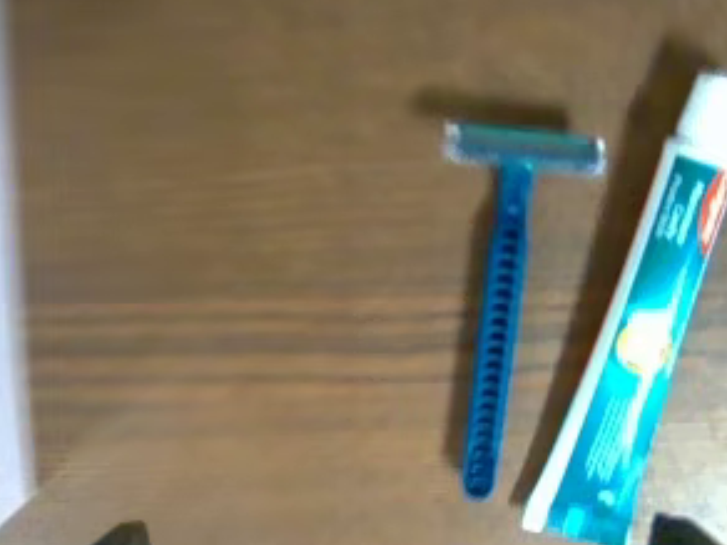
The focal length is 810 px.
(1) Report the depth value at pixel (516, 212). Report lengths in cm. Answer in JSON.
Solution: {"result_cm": 24.0}
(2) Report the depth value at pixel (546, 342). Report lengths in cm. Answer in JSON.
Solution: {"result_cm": 25.0}
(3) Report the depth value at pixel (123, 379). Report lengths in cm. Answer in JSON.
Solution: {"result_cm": 26.6}
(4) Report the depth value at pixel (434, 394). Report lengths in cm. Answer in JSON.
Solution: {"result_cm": 25.6}
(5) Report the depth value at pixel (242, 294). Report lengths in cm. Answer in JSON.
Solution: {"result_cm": 25.7}
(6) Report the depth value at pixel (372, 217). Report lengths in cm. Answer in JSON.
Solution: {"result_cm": 24.8}
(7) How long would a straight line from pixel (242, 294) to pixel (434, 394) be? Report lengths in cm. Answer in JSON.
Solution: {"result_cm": 6.8}
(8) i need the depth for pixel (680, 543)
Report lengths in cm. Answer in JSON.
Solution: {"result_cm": 8.4}
